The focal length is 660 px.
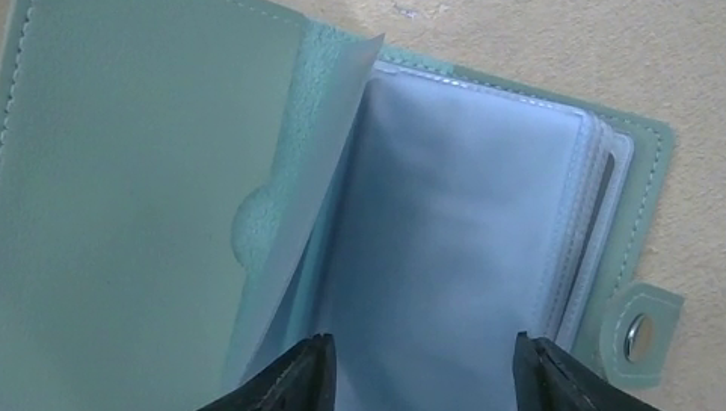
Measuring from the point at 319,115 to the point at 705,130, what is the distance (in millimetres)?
97

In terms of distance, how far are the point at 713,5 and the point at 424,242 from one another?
9.3 centimetres

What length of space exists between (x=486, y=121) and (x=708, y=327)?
0.079 metres

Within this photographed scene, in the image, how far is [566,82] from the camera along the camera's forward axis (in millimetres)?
164

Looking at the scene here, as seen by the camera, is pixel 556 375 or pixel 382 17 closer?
pixel 556 375

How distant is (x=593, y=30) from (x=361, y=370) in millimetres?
104

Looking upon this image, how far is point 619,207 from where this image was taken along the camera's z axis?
162 millimetres

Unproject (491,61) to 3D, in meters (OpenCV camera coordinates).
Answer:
(0.034, -0.038, 0.168)

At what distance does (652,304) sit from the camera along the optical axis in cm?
16.1

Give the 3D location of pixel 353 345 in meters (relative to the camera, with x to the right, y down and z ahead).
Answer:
(-0.002, 0.035, 0.164)

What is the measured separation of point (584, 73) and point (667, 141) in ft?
0.089

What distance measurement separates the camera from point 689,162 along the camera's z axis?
0.517ft

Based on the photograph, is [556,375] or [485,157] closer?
[556,375]

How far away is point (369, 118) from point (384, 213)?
0.023 m

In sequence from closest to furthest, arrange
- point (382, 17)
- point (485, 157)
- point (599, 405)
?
point (599, 405)
point (485, 157)
point (382, 17)

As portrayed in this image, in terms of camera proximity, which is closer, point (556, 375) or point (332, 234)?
point (556, 375)

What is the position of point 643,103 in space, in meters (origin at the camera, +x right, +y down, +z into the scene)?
(0.071, -0.026, 0.159)

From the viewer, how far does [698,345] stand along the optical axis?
0.160 metres

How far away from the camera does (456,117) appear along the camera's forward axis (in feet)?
0.494

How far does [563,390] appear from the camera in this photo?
0.099 meters

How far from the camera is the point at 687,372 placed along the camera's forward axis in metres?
0.161

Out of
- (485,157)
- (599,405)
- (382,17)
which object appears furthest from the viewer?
(382,17)

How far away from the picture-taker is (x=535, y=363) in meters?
0.118
